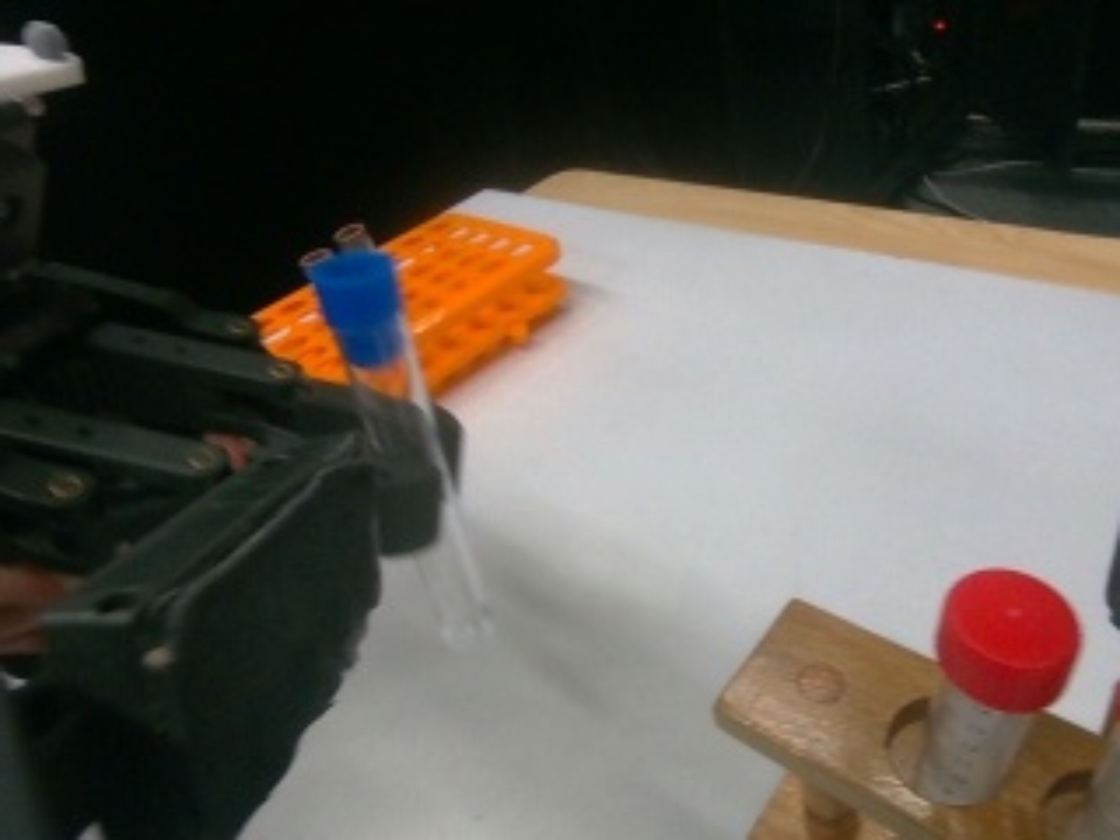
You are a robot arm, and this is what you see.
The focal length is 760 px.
[INFO] true width of the blue cap at (351,278) (millimeters): 14
[INFO] the blue cap at (351,278) max extent (millimeters): 22
[INFO] camera-to-wooden block at (820,705) distance (millimeters): 161
[INFO] the blue cap at (351,278) camera depth (millimeters): 141
